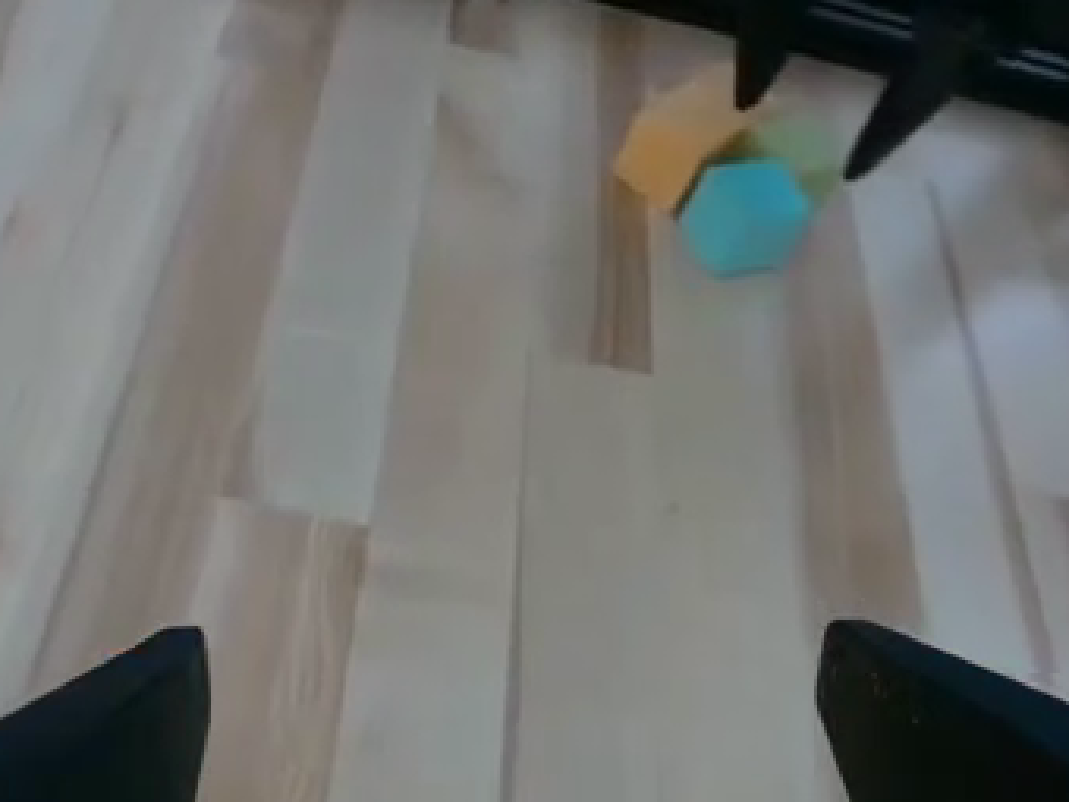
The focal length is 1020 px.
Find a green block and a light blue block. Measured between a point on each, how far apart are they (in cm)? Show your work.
Green block: at (784, 136), depth ≈ 39.5 cm
Light blue block: at (743, 218), depth ≈ 36.4 cm
Offset in the image plane ≈ 4.8 cm
Depth offset = 39.5 - 36.4 = 3.1 cm
Total distance = sqrt(offset in the image plane^2 + depth offset^2) = sqrt(4.8^2 + 3.1^2) = 5.7 cm
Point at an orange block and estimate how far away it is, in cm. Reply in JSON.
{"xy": [686, 133], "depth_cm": 37.7}
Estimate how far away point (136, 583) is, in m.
0.273
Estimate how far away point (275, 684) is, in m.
0.266
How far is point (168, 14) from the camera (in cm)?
39.9
